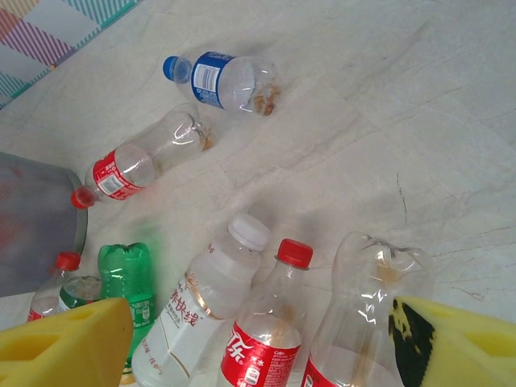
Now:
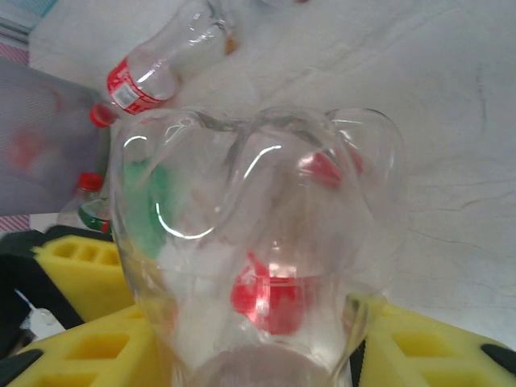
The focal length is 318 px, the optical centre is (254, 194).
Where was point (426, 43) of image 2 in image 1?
[360, 154]
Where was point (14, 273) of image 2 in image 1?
hidden
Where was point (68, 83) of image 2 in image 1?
[47, 167]
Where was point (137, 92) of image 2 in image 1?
[123, 182]
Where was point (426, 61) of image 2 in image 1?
[361, 167]
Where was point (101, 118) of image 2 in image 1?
[82, 200]
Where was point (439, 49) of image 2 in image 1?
[370, 159]
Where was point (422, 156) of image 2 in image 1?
[366, 238]
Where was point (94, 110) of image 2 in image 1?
[76, 193]
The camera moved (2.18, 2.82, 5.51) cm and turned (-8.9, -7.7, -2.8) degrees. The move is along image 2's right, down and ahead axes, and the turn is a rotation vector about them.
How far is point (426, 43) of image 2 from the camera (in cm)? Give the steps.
Match in image 1: (360, 154)
Lens distortion: small
With the camera's turn undone = (360, 154) rotated by (8.9, 7.7, 2.8) degrees = (418, 105)
Parallax in y = 105 - 43 = 62 px
Pixels from centre = 105 - 194 = -89 px
Depth = (focal length * move down - pixels from centre * move ahead) / parallax = (318 * 2.82 - (-89) * 5.51) / 62 = (896.76 - (-490.39)) / 62 = 1387.15 / 62 = 22.4 cm
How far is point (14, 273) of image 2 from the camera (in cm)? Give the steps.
Match in image 1: hidden, so can't triangulate
Depth ~ 15.9 cm
